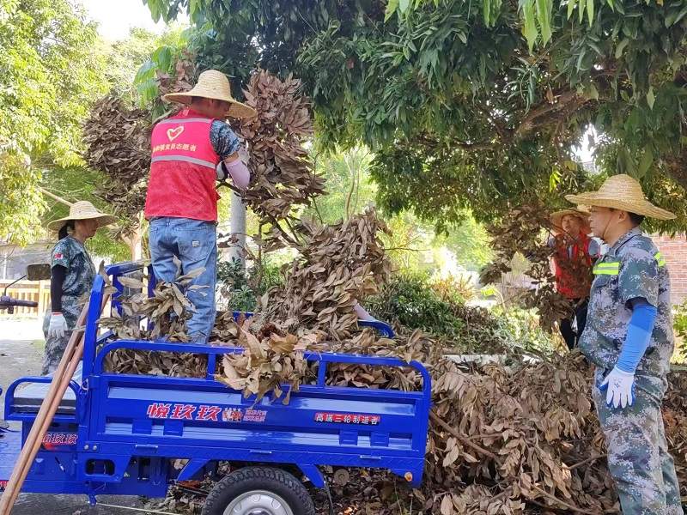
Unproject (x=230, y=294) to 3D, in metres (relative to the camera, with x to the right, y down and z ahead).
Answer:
(-1.13, 0.37, 5.98)

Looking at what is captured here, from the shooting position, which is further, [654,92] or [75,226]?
[75,226]

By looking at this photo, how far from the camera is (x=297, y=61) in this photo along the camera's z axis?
4973mm

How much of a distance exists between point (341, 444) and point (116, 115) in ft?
10.9

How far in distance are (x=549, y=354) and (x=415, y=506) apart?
212 cm

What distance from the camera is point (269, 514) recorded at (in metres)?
3.00

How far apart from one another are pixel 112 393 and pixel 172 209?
1115 mm

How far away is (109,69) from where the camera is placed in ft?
55.4

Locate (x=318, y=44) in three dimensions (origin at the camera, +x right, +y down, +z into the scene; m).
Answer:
(-0.20, -1.71, 4.79)

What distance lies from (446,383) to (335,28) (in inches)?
116

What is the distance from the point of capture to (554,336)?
9.17m

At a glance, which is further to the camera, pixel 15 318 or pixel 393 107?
pixel 15 318

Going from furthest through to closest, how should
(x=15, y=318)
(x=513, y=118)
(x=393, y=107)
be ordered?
1. (x=15, y=318)
2. (x=513, y=118)
3. (x=393, y=107)

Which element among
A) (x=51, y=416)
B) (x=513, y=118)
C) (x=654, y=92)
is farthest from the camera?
(x=513, y=118)

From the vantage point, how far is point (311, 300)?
3586 mm

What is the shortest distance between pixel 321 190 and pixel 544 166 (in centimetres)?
363

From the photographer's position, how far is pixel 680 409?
4.80m

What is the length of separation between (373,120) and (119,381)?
2597 mm

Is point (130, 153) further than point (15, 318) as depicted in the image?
No

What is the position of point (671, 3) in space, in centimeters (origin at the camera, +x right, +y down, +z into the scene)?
(159, -124, 290)

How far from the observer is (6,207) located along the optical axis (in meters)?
11.1

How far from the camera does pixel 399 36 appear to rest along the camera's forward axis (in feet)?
13.7

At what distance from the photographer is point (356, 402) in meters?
3.07
